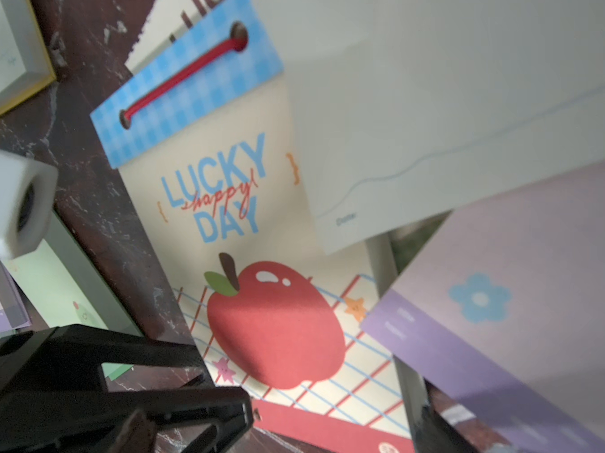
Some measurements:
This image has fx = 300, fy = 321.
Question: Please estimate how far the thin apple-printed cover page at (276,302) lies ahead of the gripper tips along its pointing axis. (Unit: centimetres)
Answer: Around 2.4cm forward.

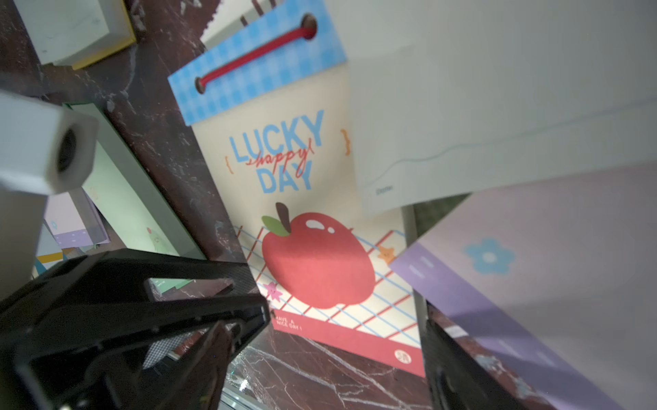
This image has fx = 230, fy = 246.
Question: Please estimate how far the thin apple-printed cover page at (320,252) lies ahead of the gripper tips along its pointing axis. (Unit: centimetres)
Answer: Around 2.2cm forward.

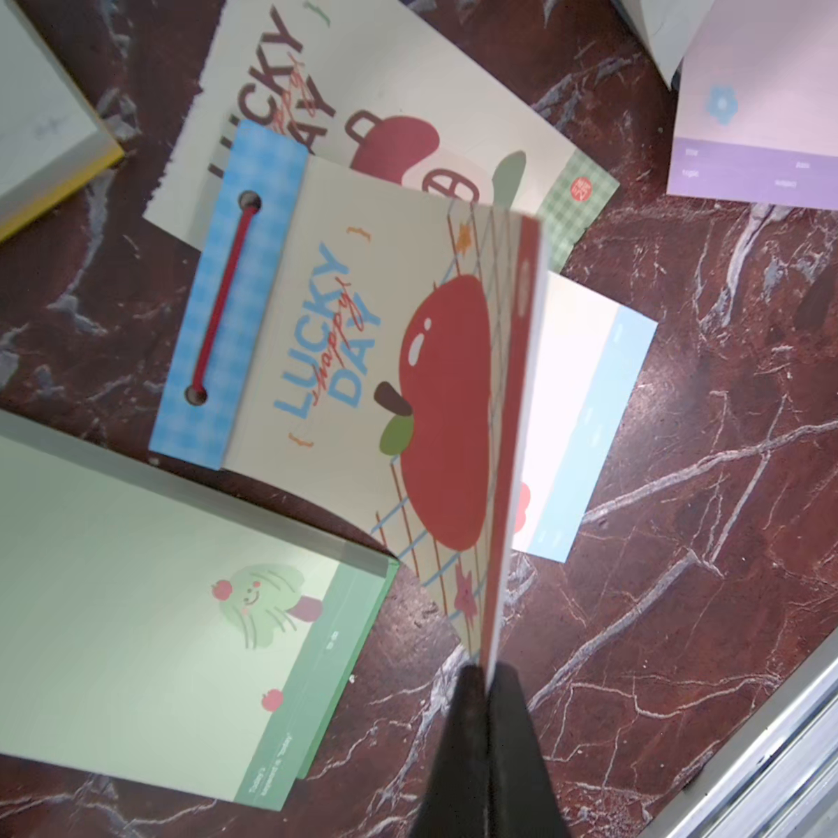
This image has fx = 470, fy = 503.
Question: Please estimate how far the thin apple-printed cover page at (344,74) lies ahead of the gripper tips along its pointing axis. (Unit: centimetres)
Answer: Around 11.4cm forward.

